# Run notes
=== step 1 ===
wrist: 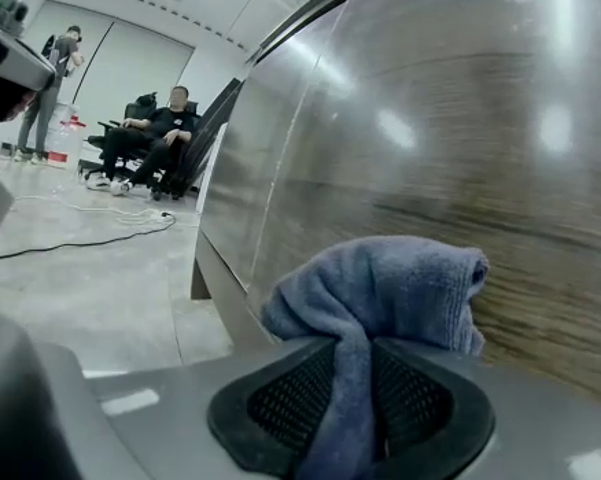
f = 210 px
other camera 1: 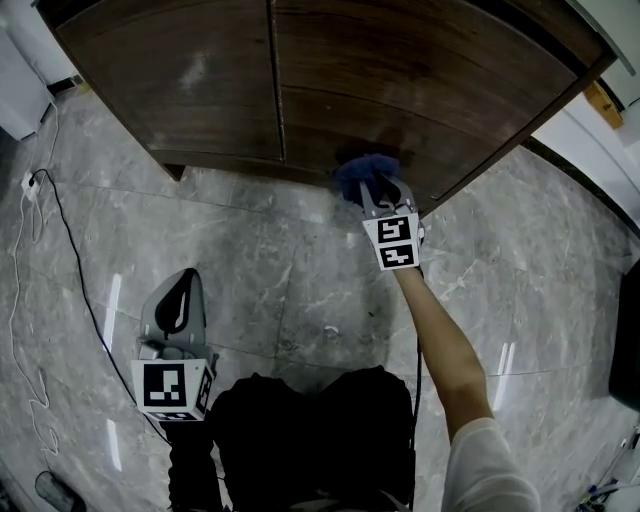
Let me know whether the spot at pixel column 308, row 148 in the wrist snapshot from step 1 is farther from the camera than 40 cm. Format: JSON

{"value": false}

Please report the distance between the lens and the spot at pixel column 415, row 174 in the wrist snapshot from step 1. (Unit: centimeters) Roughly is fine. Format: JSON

{"value_cm": 9}

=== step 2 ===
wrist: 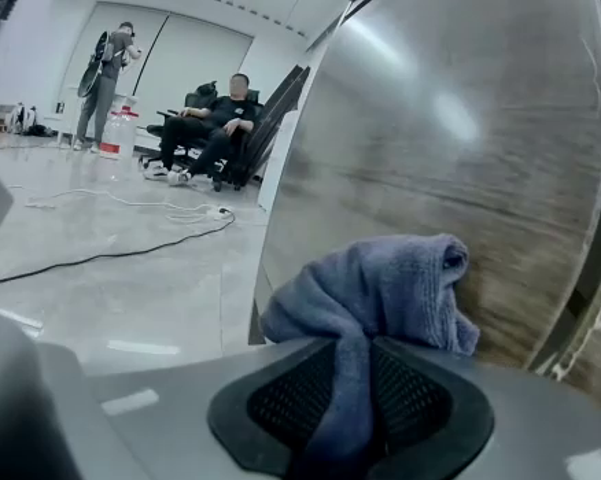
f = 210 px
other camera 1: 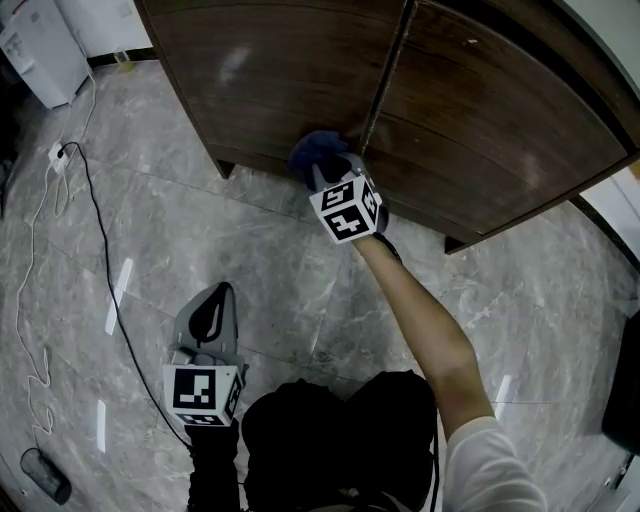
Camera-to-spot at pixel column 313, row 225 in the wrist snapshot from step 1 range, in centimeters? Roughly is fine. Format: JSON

{"value_cm": 16}

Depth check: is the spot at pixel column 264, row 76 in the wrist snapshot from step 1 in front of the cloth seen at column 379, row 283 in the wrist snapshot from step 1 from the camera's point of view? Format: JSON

{"value": false}

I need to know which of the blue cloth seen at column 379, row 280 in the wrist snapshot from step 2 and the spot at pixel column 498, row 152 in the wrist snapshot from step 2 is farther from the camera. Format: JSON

{"value": "blue cloth seen at column 379, row 280 in the wrist snapshot from step 2"}

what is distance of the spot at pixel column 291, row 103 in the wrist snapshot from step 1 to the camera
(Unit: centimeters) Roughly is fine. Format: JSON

{"value_cm": 24}

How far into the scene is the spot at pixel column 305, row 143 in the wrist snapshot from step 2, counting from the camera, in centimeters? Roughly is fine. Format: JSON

{"value_cm": 26}

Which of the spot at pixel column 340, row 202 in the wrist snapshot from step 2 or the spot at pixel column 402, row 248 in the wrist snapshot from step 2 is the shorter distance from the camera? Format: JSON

{"value": "spot at pixel column 402, row 248 in the wrist snapshot from step 2"}

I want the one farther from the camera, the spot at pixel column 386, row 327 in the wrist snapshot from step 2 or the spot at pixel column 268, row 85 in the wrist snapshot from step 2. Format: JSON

{"value": "spot at pixel column 268, row 85 in the wrist snapshot from step 2"}

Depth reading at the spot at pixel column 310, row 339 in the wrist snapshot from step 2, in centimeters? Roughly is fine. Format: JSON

{"value_cm": 10}

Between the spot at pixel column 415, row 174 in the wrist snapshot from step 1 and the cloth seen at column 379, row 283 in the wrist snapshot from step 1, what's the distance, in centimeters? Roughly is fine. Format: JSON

{"value_cm": 6}

